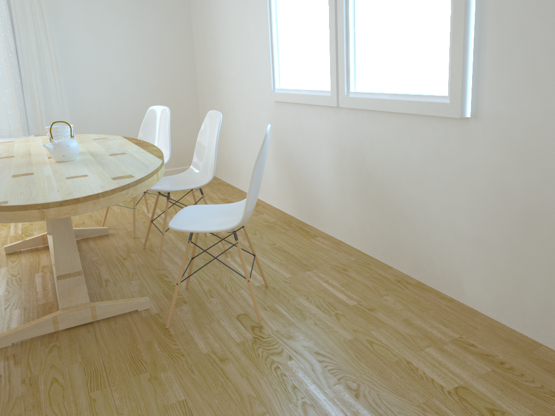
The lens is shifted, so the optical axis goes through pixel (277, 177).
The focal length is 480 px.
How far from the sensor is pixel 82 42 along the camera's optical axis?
15.6ft

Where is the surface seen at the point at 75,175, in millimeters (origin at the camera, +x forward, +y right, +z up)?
(2170, -916, 11)

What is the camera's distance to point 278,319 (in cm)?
226

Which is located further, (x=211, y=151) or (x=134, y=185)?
(x=211, y=151)

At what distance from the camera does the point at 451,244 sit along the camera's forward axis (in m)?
2.33

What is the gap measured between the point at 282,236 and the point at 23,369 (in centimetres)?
179

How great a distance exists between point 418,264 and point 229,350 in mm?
1126

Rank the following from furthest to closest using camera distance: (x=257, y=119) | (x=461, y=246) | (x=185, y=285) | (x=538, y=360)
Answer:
(x=257, y=119)
(x=185, y=285)
(x=461, y=246)
(x=538, y=360)

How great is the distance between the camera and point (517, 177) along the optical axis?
6.41 feet

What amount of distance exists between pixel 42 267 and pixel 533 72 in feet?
9.49

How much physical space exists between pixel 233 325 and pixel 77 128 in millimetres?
3436

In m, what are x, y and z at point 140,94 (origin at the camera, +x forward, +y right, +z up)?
(5.10, -1.46, 0.89)

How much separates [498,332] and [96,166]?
1.99 meters

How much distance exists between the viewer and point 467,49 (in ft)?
6.73

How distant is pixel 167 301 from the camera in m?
2.49

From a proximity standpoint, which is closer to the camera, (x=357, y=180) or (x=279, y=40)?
(x=357, y=180)

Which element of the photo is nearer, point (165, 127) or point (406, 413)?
point (406, 413)

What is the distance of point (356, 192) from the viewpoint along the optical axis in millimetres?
2969

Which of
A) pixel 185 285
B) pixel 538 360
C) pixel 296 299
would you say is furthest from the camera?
pixel 185 285

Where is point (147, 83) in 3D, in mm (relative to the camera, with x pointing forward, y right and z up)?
(5115, -1390, 1004)

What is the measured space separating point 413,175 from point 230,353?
1272mm

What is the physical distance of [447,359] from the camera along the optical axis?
1901mm

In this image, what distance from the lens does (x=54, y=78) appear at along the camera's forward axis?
4644mm
